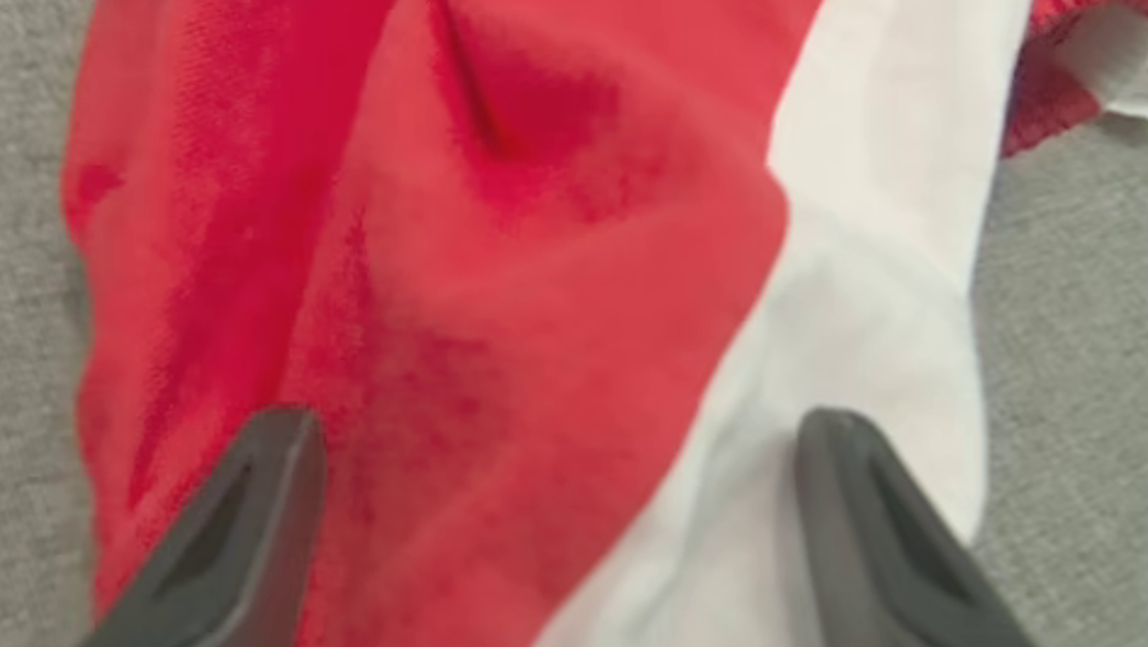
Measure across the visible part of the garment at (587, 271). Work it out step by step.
True span ≈ 10.0 cm
Edge pixels: (83, 53), (983, 443)
Span in pixels = √((983 - 83)² + (443 - 53)²) = 981 px
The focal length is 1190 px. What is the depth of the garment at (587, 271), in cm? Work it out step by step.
Distance from the camera = focal length · true span / span in pixels = 1190 · 10.0 / 981 = 12.1 cm
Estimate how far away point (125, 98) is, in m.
0.124
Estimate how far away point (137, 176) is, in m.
0.113
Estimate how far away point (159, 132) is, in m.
0.114
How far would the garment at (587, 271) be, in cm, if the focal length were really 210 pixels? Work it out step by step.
Distance from the camera = focal length · true span / span in pixels = 210 · 10.0 / 981 = 2.1 cm
